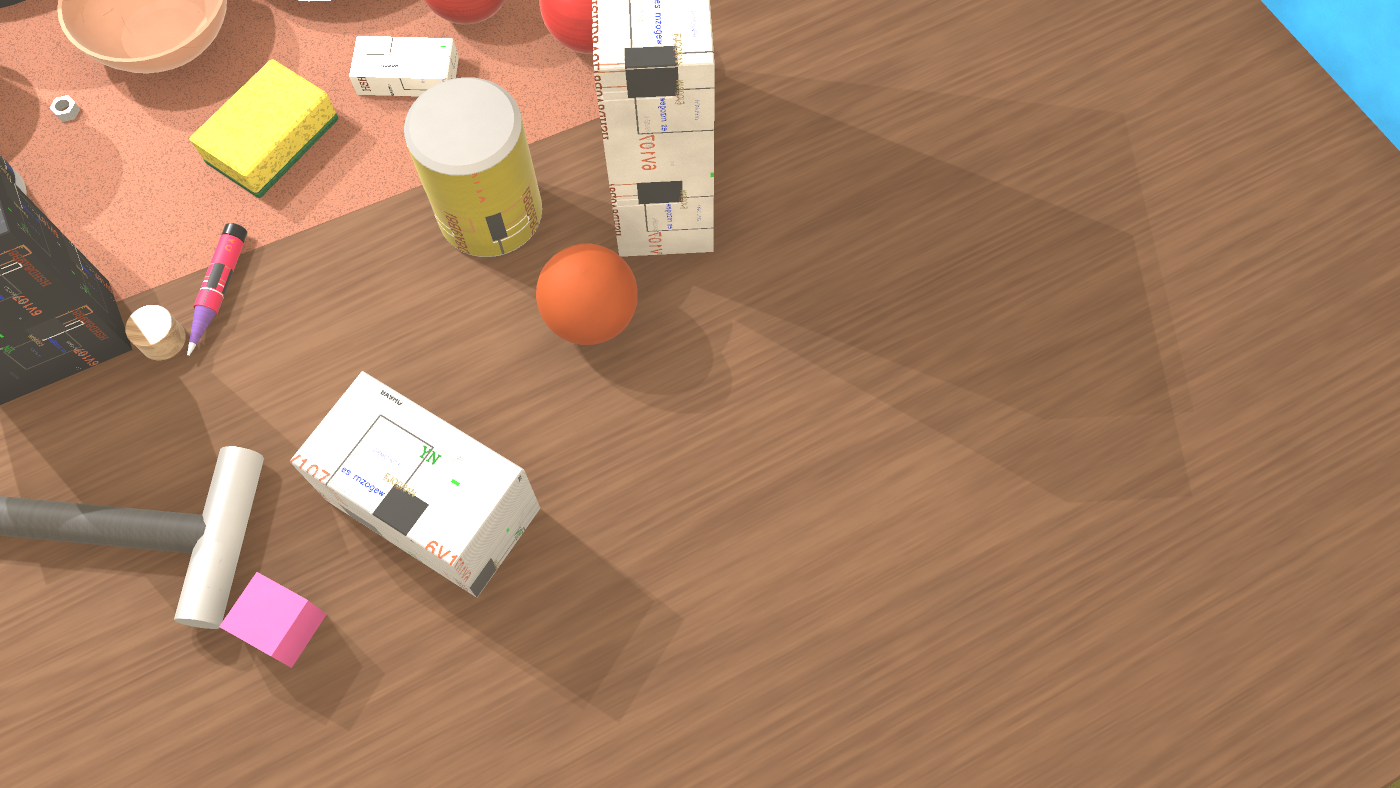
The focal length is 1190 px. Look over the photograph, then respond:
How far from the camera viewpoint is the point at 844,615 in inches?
28.91

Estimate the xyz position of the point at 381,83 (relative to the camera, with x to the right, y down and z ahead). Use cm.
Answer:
(-23.4, -22.8, 87.6)

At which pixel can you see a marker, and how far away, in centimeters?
[216, 280], 81.3 centimeters

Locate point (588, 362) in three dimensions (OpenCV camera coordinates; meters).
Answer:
(-0.075, -0.021, 0.803)

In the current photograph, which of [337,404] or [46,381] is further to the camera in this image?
[46,381]

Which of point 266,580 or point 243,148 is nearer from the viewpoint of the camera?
point 266,580

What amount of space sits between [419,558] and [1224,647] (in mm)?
495

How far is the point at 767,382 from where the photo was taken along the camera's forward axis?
2.613ft

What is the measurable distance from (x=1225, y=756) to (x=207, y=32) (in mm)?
834

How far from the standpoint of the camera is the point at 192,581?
2.359 ft

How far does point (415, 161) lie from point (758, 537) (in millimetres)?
320

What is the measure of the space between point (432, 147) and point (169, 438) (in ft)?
0.858

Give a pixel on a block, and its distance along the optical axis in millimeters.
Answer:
(273,619), 698 millimeters

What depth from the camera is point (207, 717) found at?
713 mm

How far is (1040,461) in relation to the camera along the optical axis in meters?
0.773

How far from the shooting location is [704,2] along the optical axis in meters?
0.664

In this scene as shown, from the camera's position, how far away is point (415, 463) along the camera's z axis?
695 mm

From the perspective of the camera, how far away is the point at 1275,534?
0.753 metres
